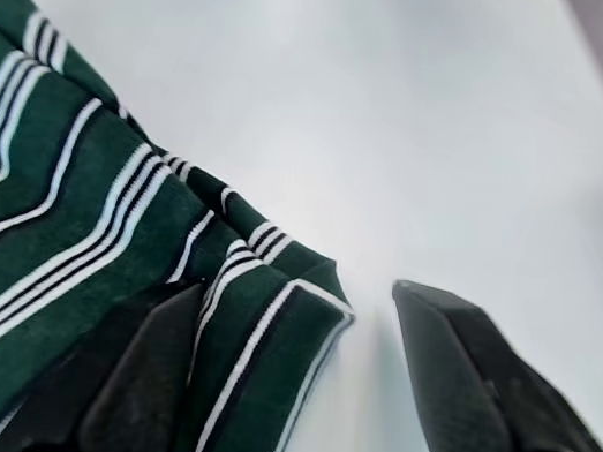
How far away from the viewer does the spot at pixel (143,315) sit? A rough figure will do. Don't use digits. sixty-seven millimetres
Less than 62 millimetres from the camera: is that where the spot at pixel (409,339) is? (yes/no) no
What's the distance between the spot at pixel (121,167) and the spot at pixel (134,268)? A rough figure will do. Don't use digits. twenty-eight millimetres
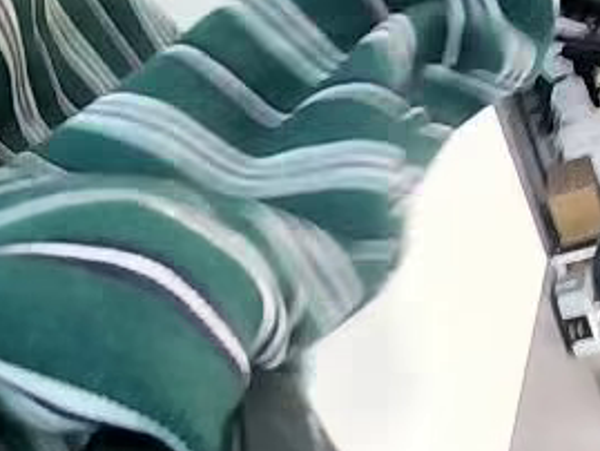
How far away from the viewer does the spot at pixel (331,81) sit? A rough figure will do. Don't use digits. one hundred thirty-six millimetres
Less than 200 millimetres from the camera: is that where the spot at pixel (159,119) is? (yes/no) yes
What's the distance between the spot at pixel (331,81) and the spot at pixel (159,119)? A rough figure will do. Don't use digits. thirty-six millimetres
